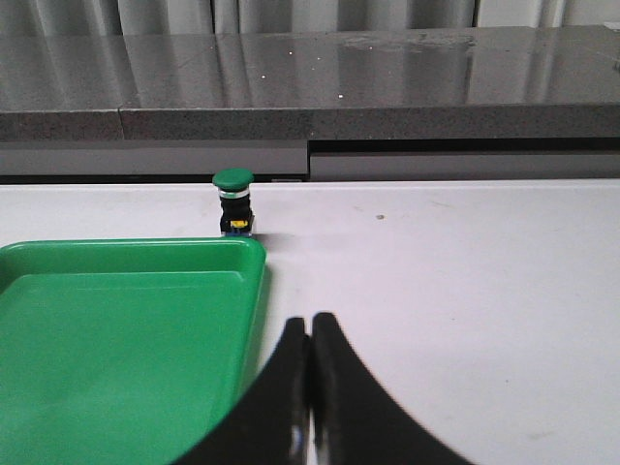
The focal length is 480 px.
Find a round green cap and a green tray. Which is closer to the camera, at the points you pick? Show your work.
Round green cap: pixel (235, 178), depth ~ 44.0 cm
Green tray: pixel (126, 333), depth ~ 37.4 cm
Comparison: 37.4 < 44.0
Answer: green tray
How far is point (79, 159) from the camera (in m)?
0.62
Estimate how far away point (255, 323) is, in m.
0.36
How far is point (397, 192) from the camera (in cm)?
57.5
